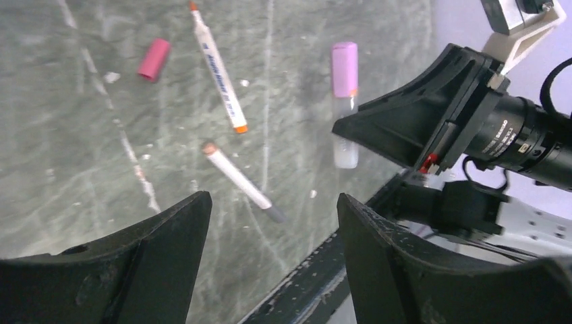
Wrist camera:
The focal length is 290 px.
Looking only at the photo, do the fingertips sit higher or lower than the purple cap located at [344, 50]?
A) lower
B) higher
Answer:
A) lower
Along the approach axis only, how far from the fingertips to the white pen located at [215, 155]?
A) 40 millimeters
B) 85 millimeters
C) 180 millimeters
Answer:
B) 85 millimeters
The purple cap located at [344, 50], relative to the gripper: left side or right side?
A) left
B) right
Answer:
B) right
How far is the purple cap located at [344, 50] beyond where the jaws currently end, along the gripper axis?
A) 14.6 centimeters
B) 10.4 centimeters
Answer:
A) 14.6 centimeters
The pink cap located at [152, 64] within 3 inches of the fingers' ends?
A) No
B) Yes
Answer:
A) No
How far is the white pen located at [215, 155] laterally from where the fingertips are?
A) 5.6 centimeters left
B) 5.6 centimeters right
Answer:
A) 5.6 centimeters left
